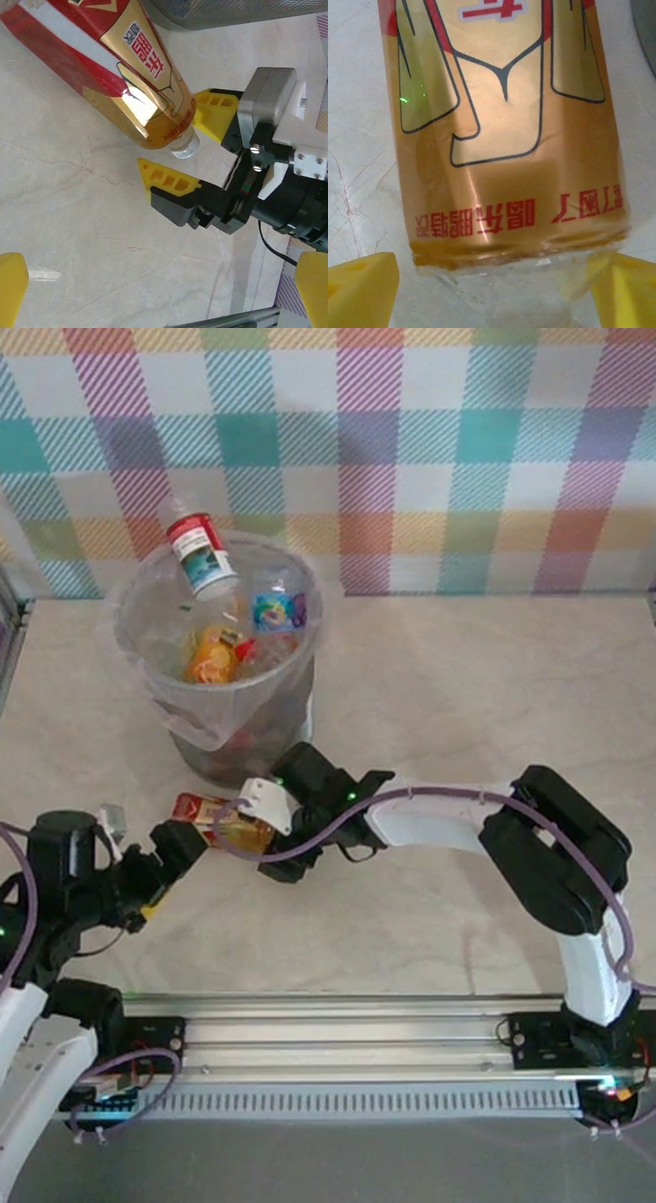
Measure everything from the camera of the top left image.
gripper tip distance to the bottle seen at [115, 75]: 0.115 meters
